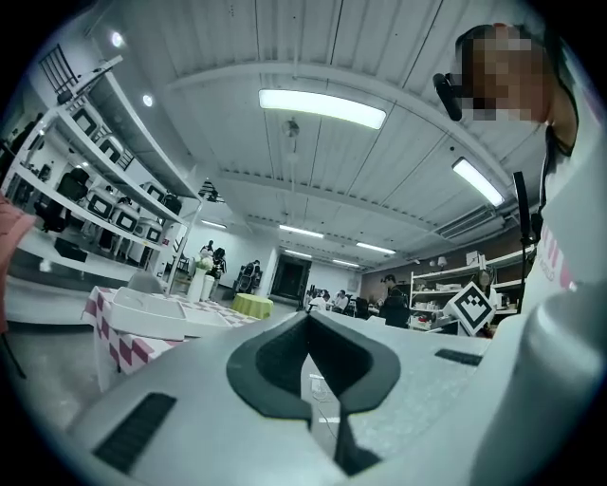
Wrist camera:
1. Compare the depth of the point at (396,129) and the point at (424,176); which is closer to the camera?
The point at (396,129).
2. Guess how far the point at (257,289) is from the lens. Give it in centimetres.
About 467 centimeters.
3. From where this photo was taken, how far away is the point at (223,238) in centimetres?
About 505 centimeters.
